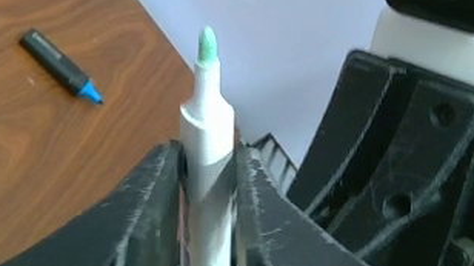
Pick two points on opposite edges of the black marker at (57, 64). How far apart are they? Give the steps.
Physical span: about 9.6 cm
Edge pixels: (24, 35), (100, 102)
Span in the image = sqrt((100 - 24)^2 + (102 - 35)^2) = 101 px
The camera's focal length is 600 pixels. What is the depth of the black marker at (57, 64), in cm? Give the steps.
Depth = focal length * physical span / span in the image = 600 * 9.6 / 101 = 57.0 cm
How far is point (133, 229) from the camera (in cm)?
9.1
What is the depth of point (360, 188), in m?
0.206
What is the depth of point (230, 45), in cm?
84.5
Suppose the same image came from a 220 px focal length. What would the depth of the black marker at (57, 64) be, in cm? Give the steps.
Depth = focal length * physical span / span in the image = 220 * 9.6 / 101 = 20.9 cm
